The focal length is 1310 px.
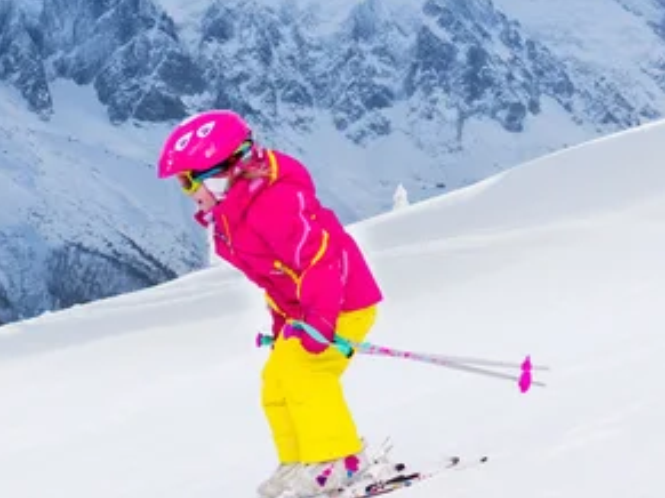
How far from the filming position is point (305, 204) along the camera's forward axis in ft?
20.5

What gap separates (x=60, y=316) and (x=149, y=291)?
147cm

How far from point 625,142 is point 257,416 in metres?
9.51

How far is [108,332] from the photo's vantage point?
15.0 m

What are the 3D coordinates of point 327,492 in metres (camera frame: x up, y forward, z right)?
(-1.17, 6.36, -0.02)

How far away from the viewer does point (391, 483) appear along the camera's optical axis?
6364 mm

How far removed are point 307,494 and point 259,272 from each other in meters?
1.10

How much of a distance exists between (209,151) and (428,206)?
11981mm

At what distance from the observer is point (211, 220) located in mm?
6506

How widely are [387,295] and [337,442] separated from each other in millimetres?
8421

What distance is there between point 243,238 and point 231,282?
10.3m

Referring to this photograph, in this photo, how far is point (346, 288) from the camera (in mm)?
6635

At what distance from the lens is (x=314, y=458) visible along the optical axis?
20.9 feet

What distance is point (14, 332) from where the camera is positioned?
1601cm

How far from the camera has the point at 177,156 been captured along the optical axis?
6.34 metres

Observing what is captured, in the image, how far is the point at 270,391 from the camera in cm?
658

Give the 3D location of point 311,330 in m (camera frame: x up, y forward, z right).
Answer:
(-0.38, 6.18, -0.10)

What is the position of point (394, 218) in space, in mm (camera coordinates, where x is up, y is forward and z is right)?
(425, 18186, 843)
